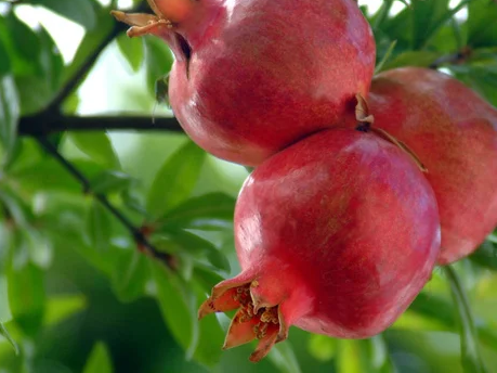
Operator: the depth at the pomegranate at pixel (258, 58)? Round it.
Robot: approximately 17 inches
